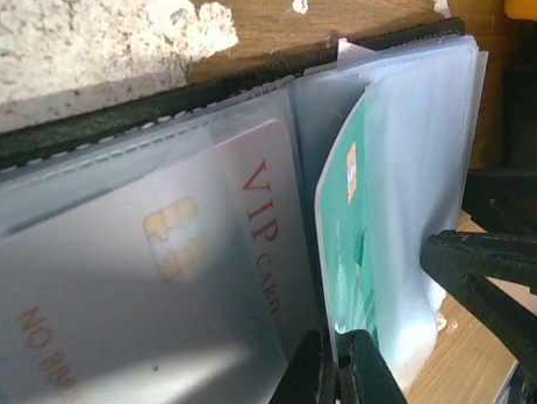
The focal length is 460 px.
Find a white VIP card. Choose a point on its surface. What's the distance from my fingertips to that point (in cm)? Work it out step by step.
Where the fingertips would meet: pixel (339, 358), depth: about 9.5 cm
White VIP card: pixel (121, 328), depth: about 6.4 cm
Ahead = object depth - fingertip depth = 6.4 - 9.5 = -3.1 cm
Right of the fingertips: about -3.1 cm
Down from the fingertips: about -1.5 cm
Straight-line distance = sqrt(ahead^2 + right^2 + down^2) = sqrt((-3.1)^2 + (-3.1)^2 + (-1.5)^2) = 4.6 cm
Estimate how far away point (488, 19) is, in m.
0.176
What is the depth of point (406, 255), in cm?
13.5
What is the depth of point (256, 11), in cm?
8.4
